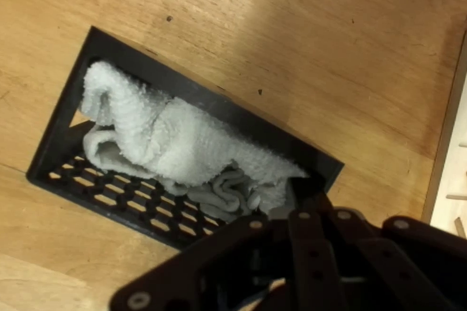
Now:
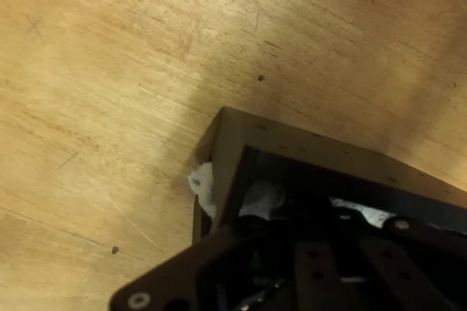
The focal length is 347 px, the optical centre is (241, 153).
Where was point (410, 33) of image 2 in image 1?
out of view
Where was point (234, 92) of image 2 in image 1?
[145, 32]
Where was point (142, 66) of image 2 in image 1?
[60, 10]
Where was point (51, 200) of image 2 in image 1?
out of view
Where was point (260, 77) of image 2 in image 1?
[168, 18]
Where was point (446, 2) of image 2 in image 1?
out of view
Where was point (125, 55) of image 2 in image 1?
[44, 0]
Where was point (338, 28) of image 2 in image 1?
out of view
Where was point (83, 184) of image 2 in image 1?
[16, 120]
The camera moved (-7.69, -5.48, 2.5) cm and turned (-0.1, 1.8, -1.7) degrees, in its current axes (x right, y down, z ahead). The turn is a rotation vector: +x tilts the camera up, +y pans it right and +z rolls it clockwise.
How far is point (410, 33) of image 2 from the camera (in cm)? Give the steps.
In image 1: out of view, so can't triangulate
Depth ≈ 25.2 cm
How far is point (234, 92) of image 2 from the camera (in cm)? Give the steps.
In image 1: (145, 32)
Lens distortion: small
Corrected for the turn = (145, 32) rotated by (0.1, -1.8, 1.7) degrees = (137, 27)
Shift in x = 137 - 234 = -97 px
Pixels from centre = 137 - 241 = -104 px
Depth = (focal length × move right - pixels from centre × move ahead) / shift = (347 × (-7.69) - (-104) × 2.5) / (-97) = (-2668.43 - (-260)) / (-97) = -2408.43 / (-97) = 24.8 cm
